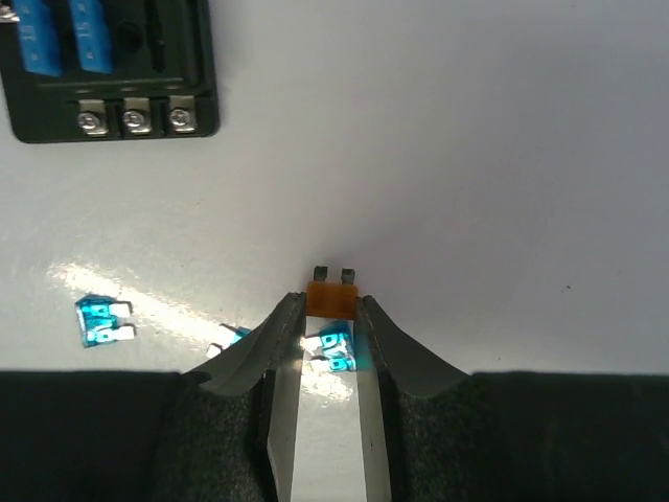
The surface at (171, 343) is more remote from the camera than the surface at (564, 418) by 13 cm.
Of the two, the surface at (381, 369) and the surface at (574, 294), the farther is the surface at (574, 294).
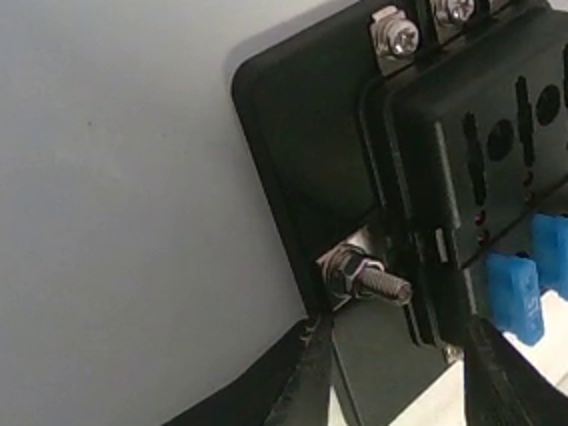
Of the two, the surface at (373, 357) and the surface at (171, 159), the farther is the surface at (373, 357).
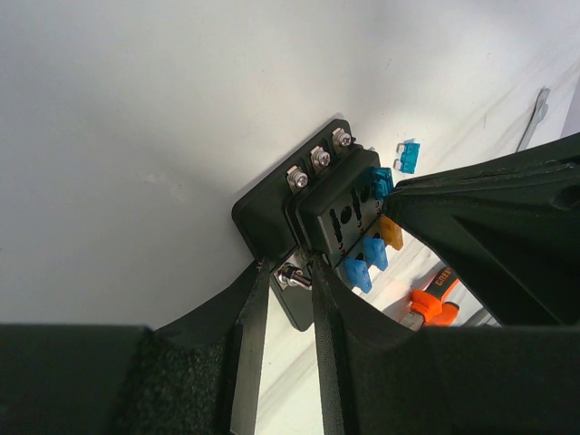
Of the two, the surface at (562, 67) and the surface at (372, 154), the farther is the surface at (562, 67).
